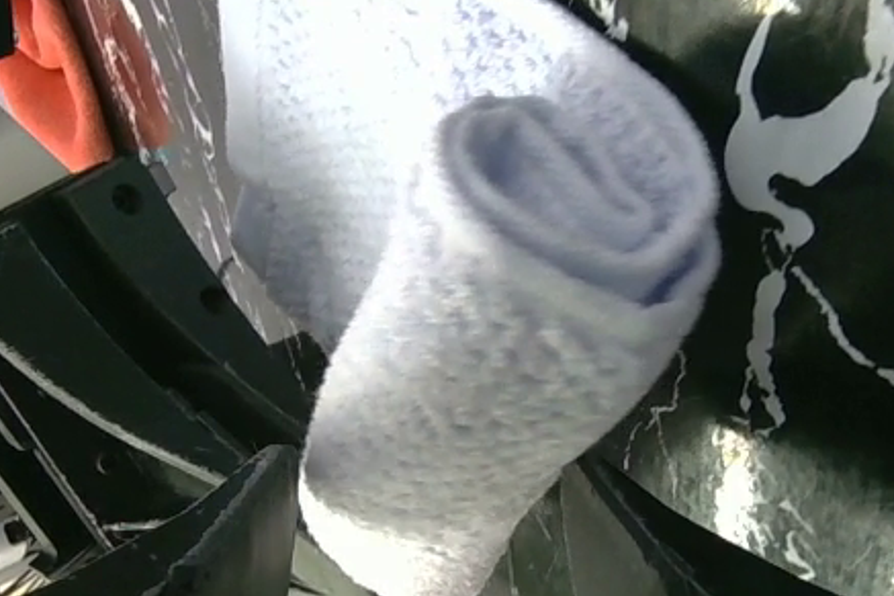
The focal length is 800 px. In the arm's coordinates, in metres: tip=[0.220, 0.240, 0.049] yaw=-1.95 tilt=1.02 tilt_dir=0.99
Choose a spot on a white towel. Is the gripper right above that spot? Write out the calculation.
White towel: pixel (477, 207)
Where the gripper would land: (428, 463)
Error right in the image ≈ 0.011 m
Error up in the image ≈ 0.058 m
Image right, in the arm's axes = (cos(yaw), sin(yaw)) = (cos(-1.95), sin(-1.95)) = (-0.370, -0.929)
Image up, in the arm's axes = (-sin(yaw), cos(yaw)) = (0.929, -0.370)
Move = error right × image right + error up × image up = 0.011 × (-0.370, -0.929) + 0.058 × (0.929, -0.370) = (0.050, -0.032) m
New position = tip + move = (0.220, 0.240) + (0.050, -0.032) = (0.270, 0.208) m
Distance to move = √(0.050² + (-0.032)²) = 0.059 m
Lined up (within 0.02 m)? 0.059 ≥ 0.02, so no
